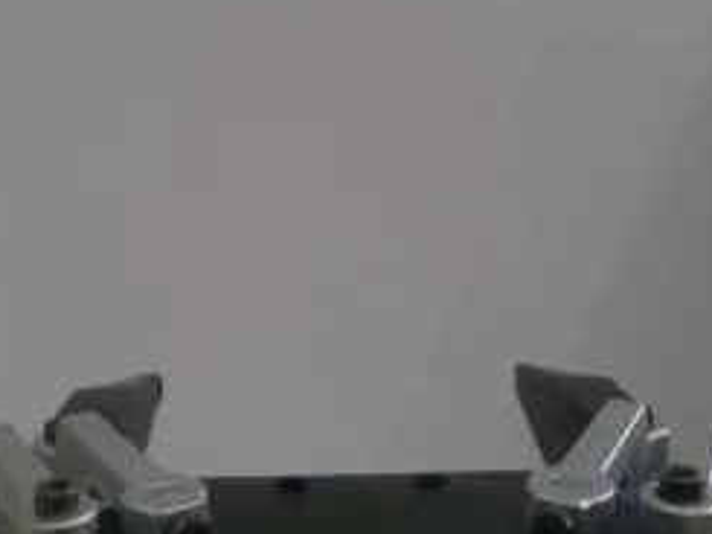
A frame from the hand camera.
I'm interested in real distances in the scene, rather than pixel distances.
The segment joining the spot at pixel (469, 82) and the spot at pixel (62, 44) has a length of 24.2 centimeters.
The spot at pixel (437, 306) has a depth from the camera of 58.1 centimeters.
distance from the spot at pixel (600, 349) to the spot at pixel (42, 149) is roughly 35.7 centimeters
The distance from the camera to the spot at pixel (469, 82) is 58.5 centimeters.
